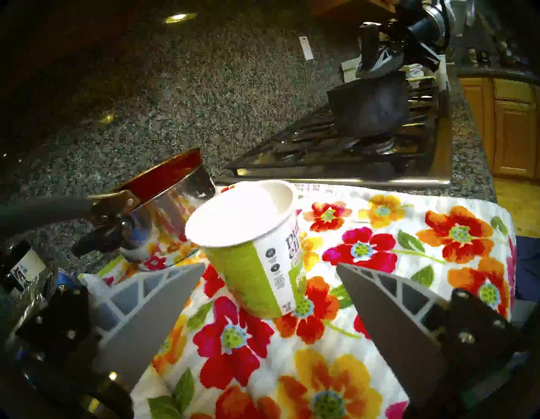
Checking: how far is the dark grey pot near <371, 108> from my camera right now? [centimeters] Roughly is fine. 32 cm
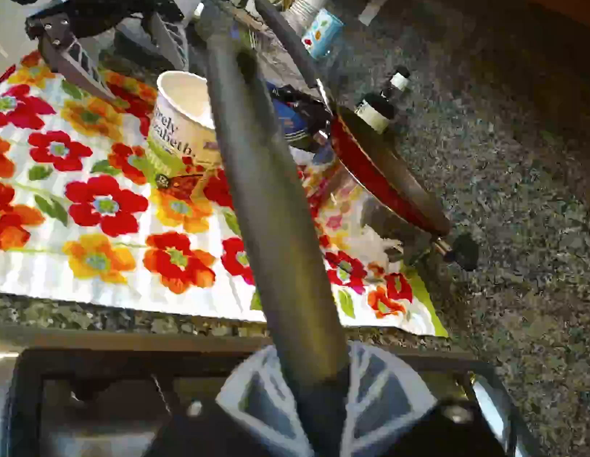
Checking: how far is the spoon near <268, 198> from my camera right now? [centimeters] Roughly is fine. 10 cm
